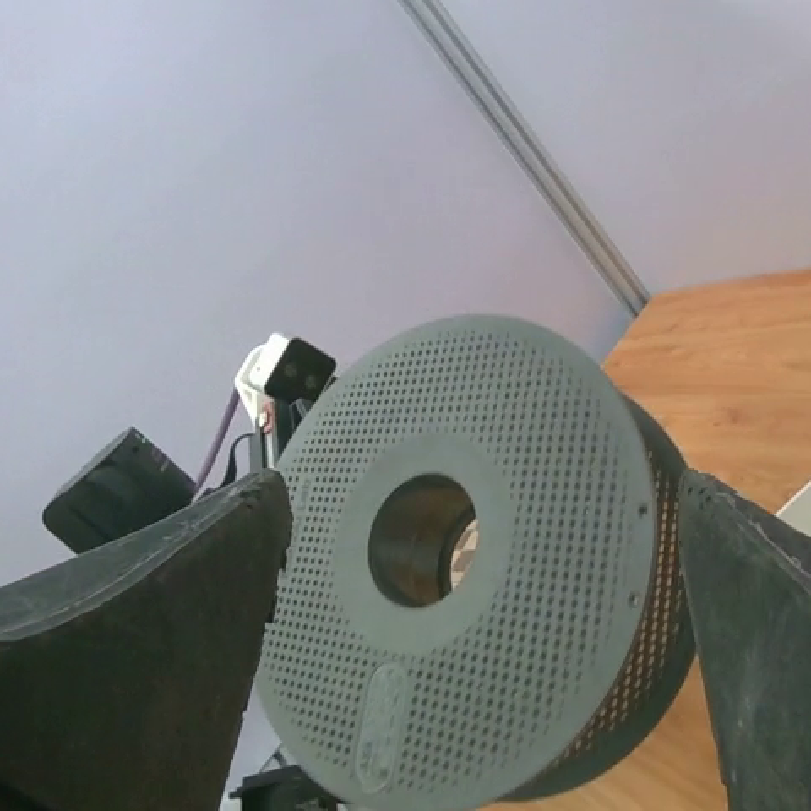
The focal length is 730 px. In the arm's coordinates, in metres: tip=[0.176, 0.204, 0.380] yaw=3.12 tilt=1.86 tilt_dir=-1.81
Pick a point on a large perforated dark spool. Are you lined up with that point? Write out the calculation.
Large perforated dark spool: at (487, 558)
Spot straight below the gripper: below the picture
Offset right in the picture: about -0.060 m
Offset up in the picture: about 0.086 m
Picture right, in the arm's axes = (cos(yaw), sin(yaw)) = (cos(3.12), sin(3.12)) = (-1.000, 0.022)
Picture up, in the arm's axes = (-sin(yaw), cos(yaw)) = (-0.022, -1.000)
Move = offset right * picture right + offset up * picture up = -0.060 * (-1.000, 0.022) + 0.086 * (-0.022, -1.000) = (0.058, -0.087) m
Target = tip + move = (0.176, 0.204) + (0.058, -0.087) = (0.234, 0.117) m
Length of the move = sqrt(0.058^2 + (-0.087)^2) = 0.105 m
Lined up (within 0.02 m)? 0.105 >= 0.02, so no
